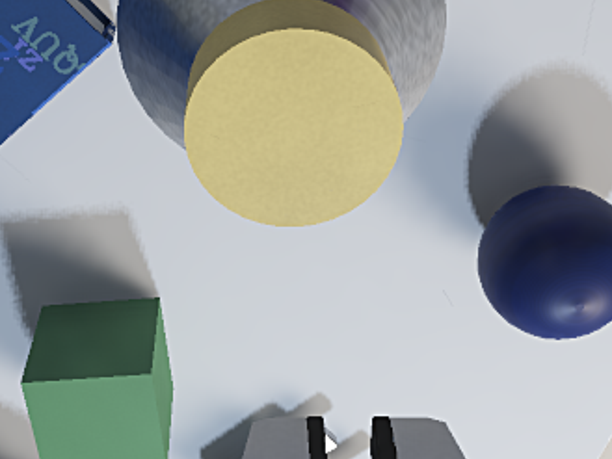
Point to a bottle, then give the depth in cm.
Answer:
[281, 39], 12.8 cm

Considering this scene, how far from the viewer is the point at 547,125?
0.282 meters

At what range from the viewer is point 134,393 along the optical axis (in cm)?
27.6

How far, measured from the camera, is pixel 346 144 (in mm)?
137

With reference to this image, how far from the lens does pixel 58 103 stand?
268 mm

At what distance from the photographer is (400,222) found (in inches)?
11.62

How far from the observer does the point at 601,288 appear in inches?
10.26

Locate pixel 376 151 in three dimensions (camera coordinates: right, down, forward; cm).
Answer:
(1.0, -1.1, 13.8)

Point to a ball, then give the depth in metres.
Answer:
(558,262), 0.259 metres

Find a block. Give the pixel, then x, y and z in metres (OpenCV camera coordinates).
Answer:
(99, 387), at (-0.058, 0.044, 0.274)

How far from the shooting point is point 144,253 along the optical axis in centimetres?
29.5

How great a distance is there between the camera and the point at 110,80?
0.872ft
